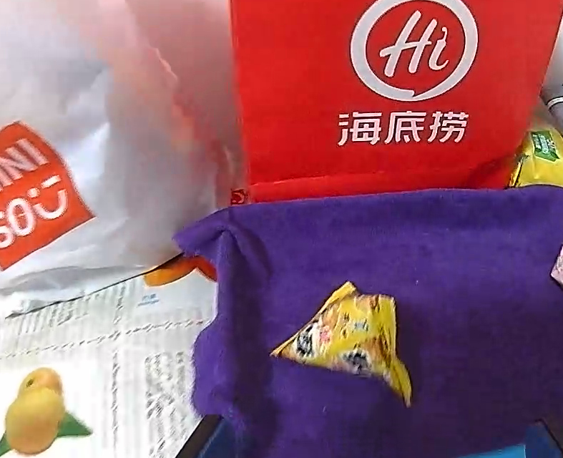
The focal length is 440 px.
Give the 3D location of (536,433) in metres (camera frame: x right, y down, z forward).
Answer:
(0.059, 0.047, 0.082)

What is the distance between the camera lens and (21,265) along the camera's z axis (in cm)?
27.2

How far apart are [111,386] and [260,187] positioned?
175 millimetres

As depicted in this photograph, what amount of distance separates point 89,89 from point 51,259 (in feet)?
0.40

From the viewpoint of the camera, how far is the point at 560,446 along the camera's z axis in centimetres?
7.2

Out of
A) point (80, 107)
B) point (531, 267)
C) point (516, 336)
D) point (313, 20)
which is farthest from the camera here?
point (531, 267)

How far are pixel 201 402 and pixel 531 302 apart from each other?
24.1 cm

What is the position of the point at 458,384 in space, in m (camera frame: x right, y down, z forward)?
(0.107, 0.095, 0.242)

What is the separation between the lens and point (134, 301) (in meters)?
0.32

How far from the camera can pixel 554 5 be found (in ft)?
0.77

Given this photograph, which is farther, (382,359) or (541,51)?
(541,51)

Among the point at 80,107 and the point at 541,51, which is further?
the point at 541,51

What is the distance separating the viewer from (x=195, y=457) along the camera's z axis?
85 millimetres

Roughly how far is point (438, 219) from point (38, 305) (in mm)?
330

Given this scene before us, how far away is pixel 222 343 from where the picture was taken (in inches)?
9.56

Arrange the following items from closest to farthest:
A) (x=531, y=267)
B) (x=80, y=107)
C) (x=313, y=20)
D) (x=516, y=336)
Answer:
1. (x=80, y=107)
2. (x=313, y=20)
3. (x=516, y=336)
4. (x=531, y=267)

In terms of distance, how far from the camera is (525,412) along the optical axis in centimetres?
22.1

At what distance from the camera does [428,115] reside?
29.4cm

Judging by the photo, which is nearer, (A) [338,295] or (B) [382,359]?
(B) [382,359]

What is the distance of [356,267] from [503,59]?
187mm

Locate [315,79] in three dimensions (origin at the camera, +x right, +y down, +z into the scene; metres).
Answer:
(0.018, -0.096, 0.271)

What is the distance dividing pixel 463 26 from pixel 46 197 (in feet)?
0.93

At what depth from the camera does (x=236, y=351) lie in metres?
0.24
